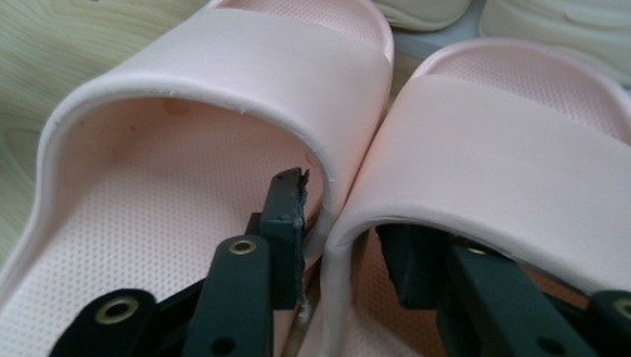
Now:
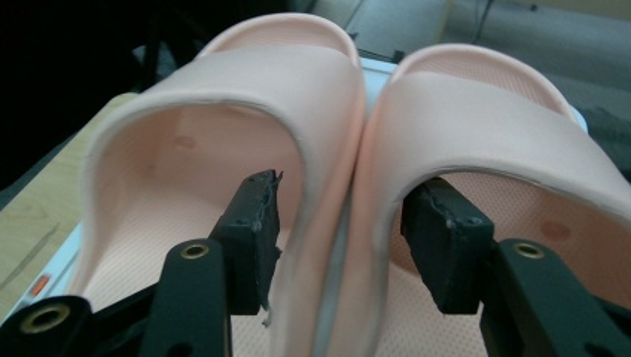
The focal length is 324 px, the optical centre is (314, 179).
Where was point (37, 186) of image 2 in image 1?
out of view
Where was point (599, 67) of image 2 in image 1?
out of view
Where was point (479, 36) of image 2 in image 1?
out of view
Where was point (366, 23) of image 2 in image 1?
out of view
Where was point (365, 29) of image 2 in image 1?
out of view
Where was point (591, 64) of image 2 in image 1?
out of view
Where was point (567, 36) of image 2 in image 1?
out of view
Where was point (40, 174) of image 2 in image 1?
out of view
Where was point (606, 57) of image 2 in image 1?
out of view
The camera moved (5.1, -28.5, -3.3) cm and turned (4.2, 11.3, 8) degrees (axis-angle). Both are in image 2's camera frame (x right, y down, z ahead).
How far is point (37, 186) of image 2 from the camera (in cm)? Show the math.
Same point in image 1: out of view, so can't triangulate
Depth ≈ 37.9 cm
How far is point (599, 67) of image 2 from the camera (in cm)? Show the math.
Same point in image 1: out of view, so can't triangulate
Depth ≈ 142.7 cm
